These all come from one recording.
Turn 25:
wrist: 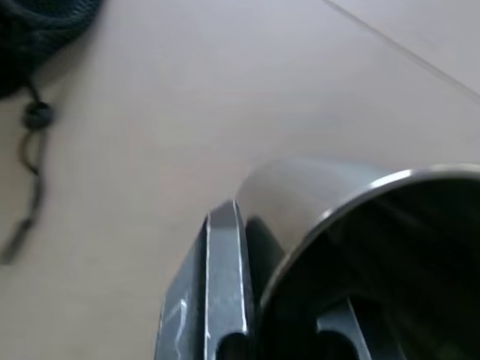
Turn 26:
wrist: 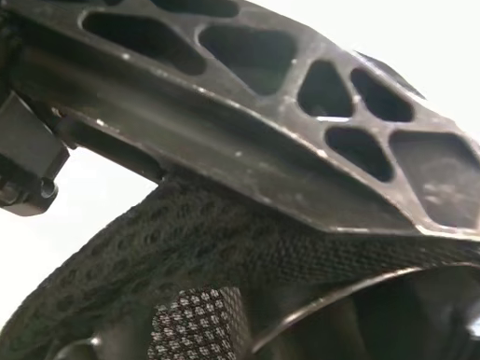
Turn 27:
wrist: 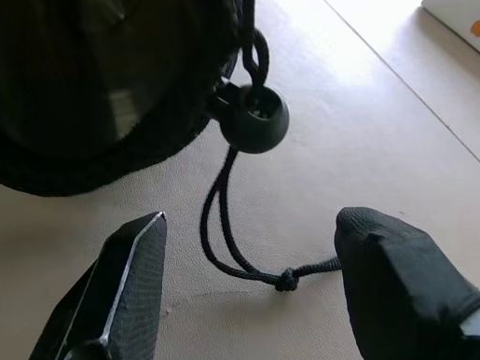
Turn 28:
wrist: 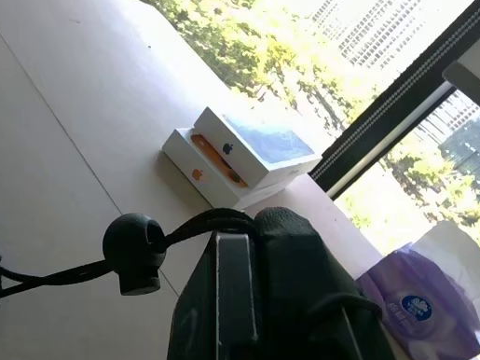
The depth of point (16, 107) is 28.9 cm.
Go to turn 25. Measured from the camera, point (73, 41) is 23.9 cm away.
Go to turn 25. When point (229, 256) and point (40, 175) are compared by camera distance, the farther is point (40, 175).
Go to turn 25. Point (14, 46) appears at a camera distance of 21.7 cm.
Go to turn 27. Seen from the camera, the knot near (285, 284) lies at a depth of 13.4 cm.
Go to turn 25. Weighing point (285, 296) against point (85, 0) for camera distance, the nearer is point (285, 296).
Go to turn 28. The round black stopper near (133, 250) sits 9.3 cm from the camera.
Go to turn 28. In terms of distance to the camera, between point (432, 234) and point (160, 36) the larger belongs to point (160, 36).
